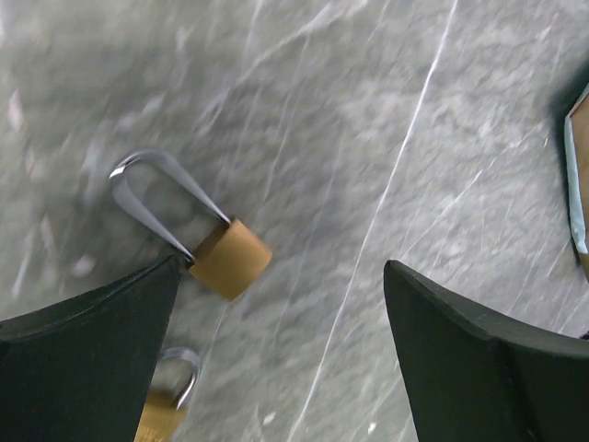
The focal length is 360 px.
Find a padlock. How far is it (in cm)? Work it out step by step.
Position in the image: (232, 257)
Edge pixels: (123, 159), (252, 282)
Span in pixels = √((252 − 123)² + (282 − 159)²) = 178 px
Actual span ≈ 7.3 cm
Distance = focal length × actual span ÷ span in pixels = 360 × 7.3 ÷ 178 = 14.8 cm
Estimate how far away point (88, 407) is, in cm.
8.7
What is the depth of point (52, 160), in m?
0.12
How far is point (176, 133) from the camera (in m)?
0.14
